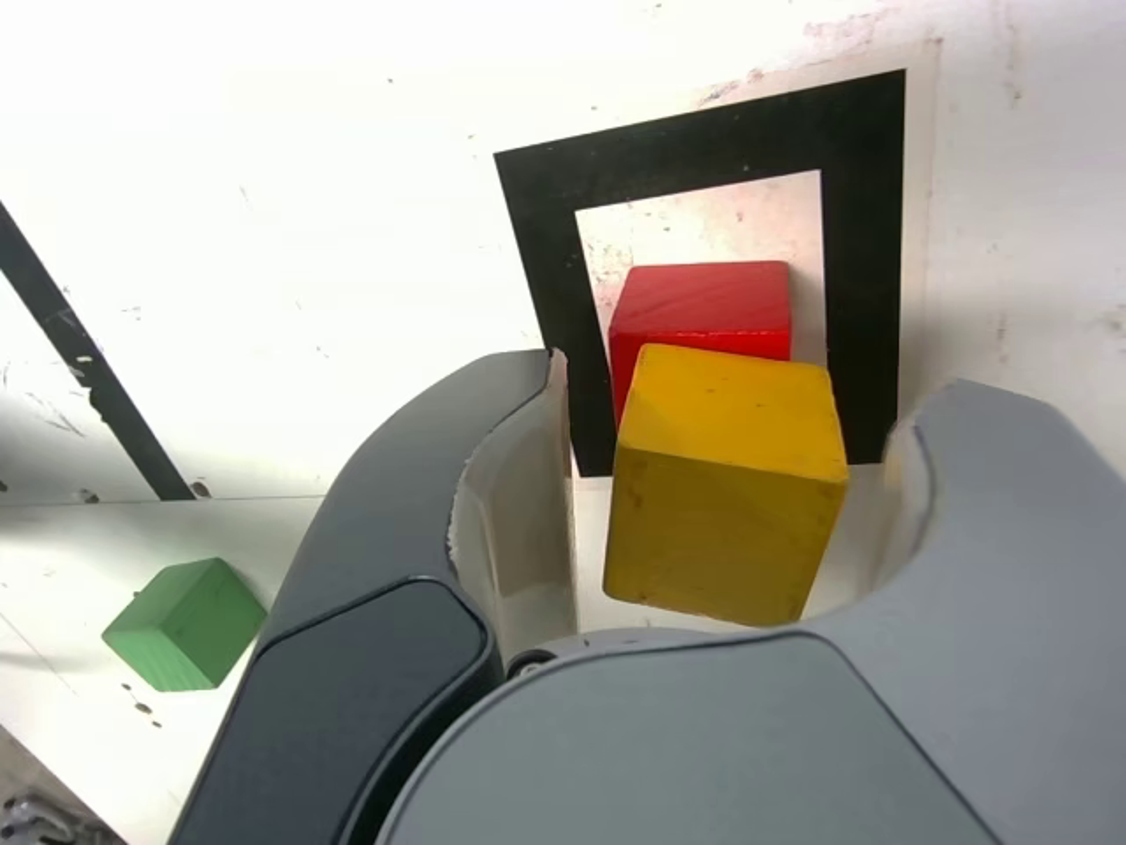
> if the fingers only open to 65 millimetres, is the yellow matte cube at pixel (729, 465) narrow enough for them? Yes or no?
yes
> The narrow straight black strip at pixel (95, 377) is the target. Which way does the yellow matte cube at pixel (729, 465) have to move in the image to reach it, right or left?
left
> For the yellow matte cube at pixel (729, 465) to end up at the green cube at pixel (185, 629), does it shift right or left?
left
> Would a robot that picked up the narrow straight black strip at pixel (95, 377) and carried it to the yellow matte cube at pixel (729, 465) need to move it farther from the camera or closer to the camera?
closer
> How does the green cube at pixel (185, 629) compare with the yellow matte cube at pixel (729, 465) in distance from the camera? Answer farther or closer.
farther
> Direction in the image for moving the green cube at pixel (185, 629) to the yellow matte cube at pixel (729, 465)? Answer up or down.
up
